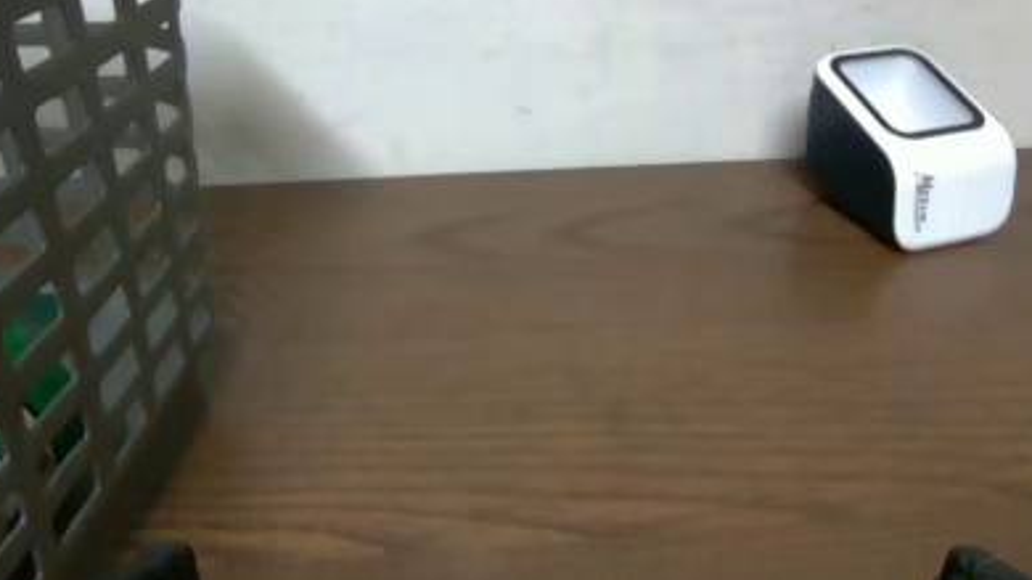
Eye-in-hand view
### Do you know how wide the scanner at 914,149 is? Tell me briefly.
12.4 cm or so.

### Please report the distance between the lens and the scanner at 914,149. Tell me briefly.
Close to 48.2 cm.

